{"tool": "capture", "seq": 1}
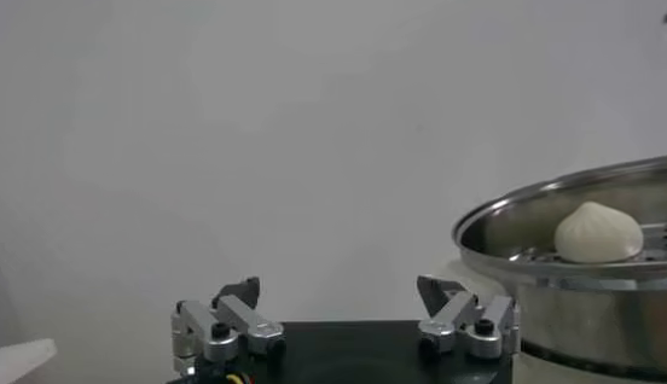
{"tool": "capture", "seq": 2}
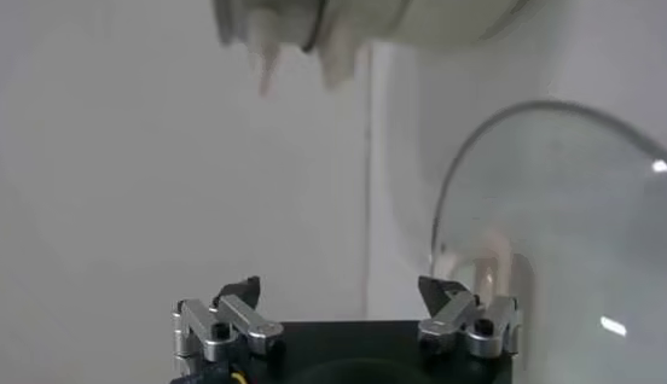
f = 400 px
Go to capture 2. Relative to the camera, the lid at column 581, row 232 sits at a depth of 24.7 cm.
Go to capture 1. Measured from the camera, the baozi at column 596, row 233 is 40.4 cm away.
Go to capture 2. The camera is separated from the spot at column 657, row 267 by 20.4 cm.
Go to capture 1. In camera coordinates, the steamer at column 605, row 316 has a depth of 24.7 cm.
